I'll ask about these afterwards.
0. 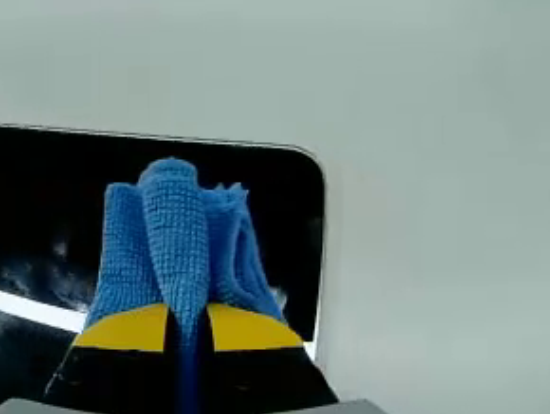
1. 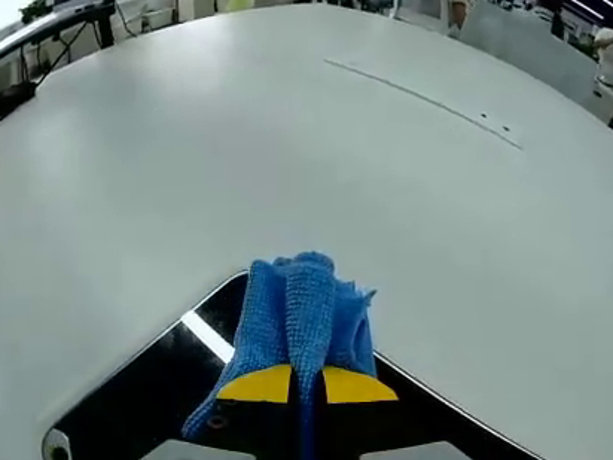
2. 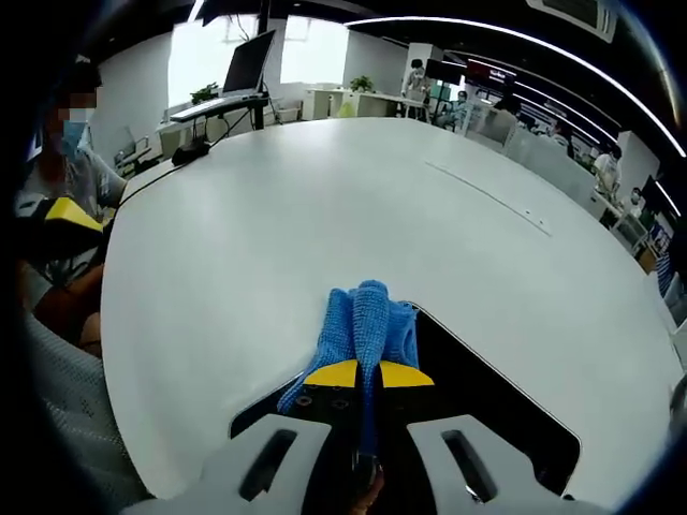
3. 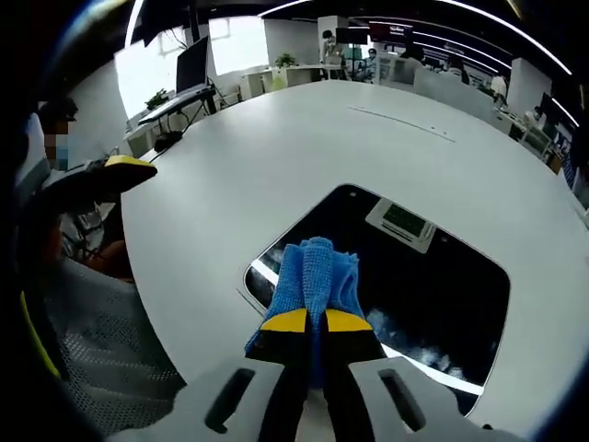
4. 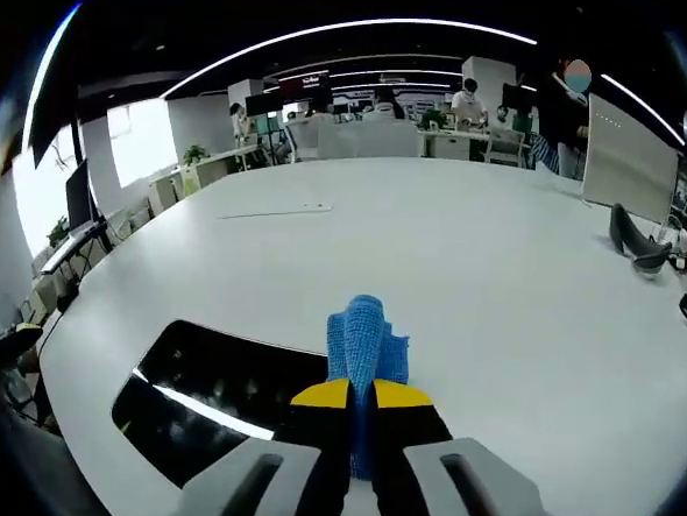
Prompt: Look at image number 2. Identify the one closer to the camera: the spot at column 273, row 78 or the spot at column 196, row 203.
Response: Comparing the spot at column 273, row 78 with the spot at column 196, row 203, the nearer to the camera is the spot at column 196, row 203.

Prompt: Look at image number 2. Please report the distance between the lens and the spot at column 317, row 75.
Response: Seen from the camera, the spot at column 317, row 75 lies at a depth of 3549mm.

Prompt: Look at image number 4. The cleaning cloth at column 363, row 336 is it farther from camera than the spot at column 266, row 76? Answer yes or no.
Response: no

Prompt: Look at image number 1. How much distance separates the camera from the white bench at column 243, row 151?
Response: Looking through the camera, the white bench at column 243, row 151 is about 237mm away.

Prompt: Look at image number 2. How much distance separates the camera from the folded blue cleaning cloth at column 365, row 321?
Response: The folded blue cleaning cloth at column 365, row 321 is at a depth of 115mm.

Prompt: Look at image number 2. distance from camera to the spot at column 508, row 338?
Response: The camera is separated from the spot at column 508, row 338 by 150mm.

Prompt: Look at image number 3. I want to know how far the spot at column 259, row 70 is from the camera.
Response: From where the picture was taken, the spot at column 259, row 70 is about 3668mm away.

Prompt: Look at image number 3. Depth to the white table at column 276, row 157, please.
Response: Relative to the camera, the white table at column 276, row 157 sits at a depth of 283mm.

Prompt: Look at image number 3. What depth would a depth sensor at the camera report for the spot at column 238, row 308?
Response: From the lens, the spot at column 238, row 308 is about 137mm away.

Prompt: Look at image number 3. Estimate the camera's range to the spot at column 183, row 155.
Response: The spot at column 183, row 155 has a depth from the camera of 353mm.

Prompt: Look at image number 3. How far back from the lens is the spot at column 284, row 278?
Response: The range from the camera to the spot at column 284, row 278 is 132mm.

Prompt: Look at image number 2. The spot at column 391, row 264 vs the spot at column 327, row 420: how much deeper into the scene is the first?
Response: The depth offset of the spot at column 391, row 264 relative to the spot at column 327, row 420 is 135mm.

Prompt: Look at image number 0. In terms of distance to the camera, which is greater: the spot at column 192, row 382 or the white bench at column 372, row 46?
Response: Depth comparison of the spot at column 192, row 382 and the white bench at column 372, row 46: the farther is the white bench at column 372, row 46.

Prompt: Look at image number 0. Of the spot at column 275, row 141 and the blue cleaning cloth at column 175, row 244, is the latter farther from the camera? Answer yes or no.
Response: no

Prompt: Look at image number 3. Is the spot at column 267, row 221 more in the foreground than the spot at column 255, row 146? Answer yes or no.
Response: yes

